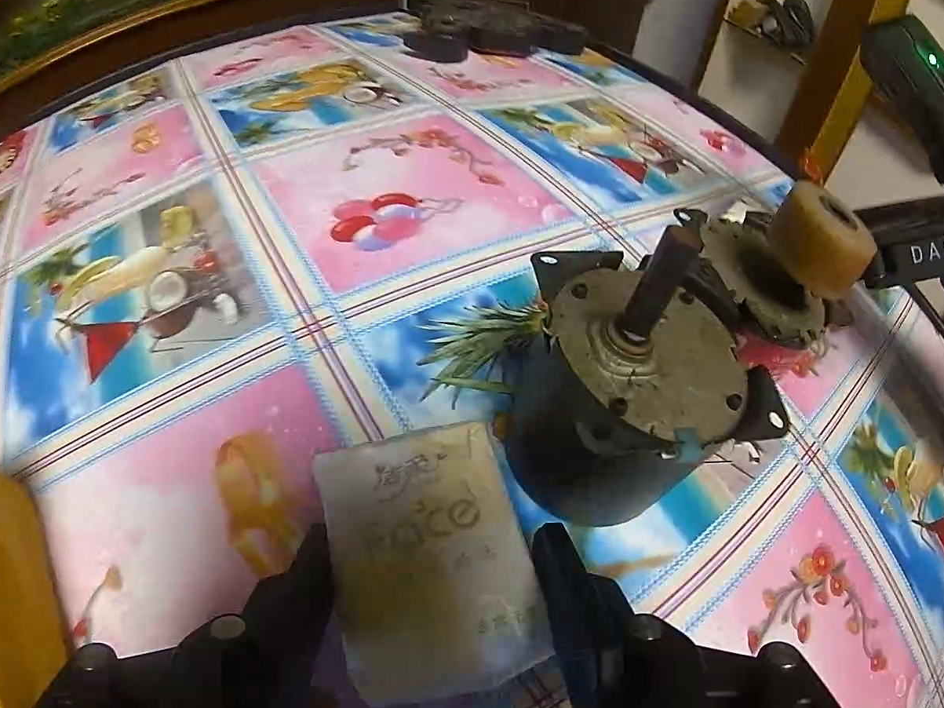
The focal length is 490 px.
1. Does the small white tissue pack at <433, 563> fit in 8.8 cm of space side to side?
yes
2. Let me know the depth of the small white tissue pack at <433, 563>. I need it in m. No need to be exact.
About 0.10 m.
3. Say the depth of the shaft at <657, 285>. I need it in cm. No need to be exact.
Maybe 9 cm.
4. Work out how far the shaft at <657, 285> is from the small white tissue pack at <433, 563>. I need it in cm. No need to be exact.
The distance is about 7 cm.
